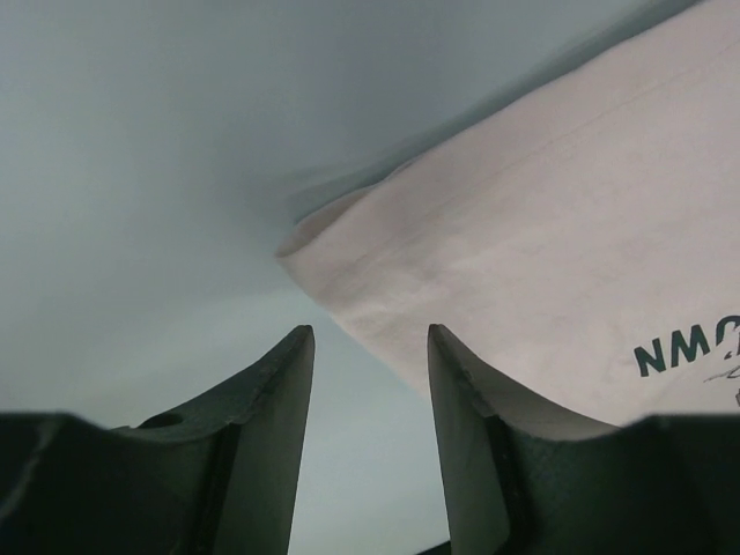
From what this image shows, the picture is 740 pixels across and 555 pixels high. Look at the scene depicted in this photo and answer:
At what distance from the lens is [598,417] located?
289 mm

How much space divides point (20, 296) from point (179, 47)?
0.103m

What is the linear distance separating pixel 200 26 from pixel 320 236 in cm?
7.0

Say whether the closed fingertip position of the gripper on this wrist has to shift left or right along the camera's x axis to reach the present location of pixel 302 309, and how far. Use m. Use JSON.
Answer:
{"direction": "left", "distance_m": 0.025}

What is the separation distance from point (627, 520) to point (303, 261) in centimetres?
13.2

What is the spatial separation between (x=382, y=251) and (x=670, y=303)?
156 millimetres

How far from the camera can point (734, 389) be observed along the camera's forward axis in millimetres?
308

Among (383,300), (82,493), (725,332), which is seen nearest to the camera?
(82,493)

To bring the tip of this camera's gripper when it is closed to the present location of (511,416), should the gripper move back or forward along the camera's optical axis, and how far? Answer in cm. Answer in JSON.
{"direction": "back", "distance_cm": 7.4}

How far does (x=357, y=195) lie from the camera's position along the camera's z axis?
5.91 inches

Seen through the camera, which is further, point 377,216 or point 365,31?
point 377,216

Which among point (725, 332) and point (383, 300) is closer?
point (383, 300)

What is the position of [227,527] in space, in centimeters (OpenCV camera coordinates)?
(-2.3, 4.0, 7.1)

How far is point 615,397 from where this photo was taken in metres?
0.274

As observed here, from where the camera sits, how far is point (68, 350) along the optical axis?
0.171m

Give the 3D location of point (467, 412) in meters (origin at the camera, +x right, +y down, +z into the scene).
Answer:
(0.020, 0.027, 0.091)

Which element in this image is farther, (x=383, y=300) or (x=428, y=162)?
(x=383, y=300)

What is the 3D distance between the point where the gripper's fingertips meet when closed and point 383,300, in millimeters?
31

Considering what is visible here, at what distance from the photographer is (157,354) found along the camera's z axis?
0.181 m

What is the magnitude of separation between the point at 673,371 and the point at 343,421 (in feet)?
0.636

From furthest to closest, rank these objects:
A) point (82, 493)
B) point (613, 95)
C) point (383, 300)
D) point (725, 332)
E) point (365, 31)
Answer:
point (725, 332) → point (383, 300) → point (613, 95) → point (365, 31) → point (82, 493)

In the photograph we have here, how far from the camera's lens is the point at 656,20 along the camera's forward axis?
12.9cm

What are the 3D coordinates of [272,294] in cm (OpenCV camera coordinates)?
(-3.7, 0.7, 17.1)

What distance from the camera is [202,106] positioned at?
0.399ft

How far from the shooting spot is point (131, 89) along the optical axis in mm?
115

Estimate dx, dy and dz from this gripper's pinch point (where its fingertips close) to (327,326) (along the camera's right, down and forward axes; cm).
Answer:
(-1.5, 0.2, 3.5)
